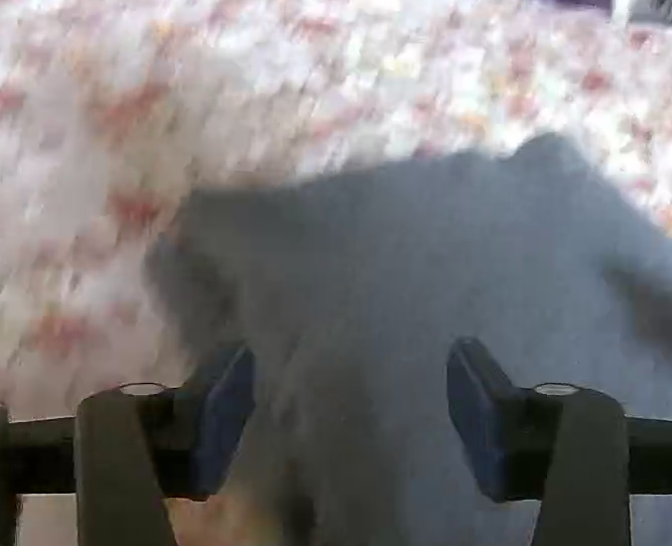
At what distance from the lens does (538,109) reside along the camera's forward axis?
0.493 m

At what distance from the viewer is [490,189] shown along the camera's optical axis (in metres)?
0.308

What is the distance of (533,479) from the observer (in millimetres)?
101

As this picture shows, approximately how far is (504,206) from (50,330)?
0.181 m

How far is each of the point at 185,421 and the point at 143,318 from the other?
0.166 metres

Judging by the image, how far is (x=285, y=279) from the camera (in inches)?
9.59

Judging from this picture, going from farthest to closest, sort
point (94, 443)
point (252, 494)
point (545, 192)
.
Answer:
point (545, 192)
point (252, 494)
point (94, 443)

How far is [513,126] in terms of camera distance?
456mm

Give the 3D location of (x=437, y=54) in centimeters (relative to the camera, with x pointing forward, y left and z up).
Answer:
(53.3, -7.5, 16.0)

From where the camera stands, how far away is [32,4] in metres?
0.449

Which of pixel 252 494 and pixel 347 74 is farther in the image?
pixel 347 74

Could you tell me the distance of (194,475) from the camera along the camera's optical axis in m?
0.097

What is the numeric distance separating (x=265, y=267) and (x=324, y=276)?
20mm

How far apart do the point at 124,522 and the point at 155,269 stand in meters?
0.212

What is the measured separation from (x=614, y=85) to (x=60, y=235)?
0.471 meters

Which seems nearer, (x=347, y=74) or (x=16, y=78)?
(x=16, y=78)

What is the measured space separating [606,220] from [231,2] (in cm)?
33.9

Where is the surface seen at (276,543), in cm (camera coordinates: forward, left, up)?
(19.4, 1.6, -7.4)

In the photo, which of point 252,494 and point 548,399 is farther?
point 252,494

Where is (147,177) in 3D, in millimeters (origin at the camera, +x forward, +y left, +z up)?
(328, 85, 42)

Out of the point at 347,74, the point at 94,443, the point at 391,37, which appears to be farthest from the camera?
the point at 391,37

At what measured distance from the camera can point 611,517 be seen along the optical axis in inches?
2.86

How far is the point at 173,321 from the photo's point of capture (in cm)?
25.7
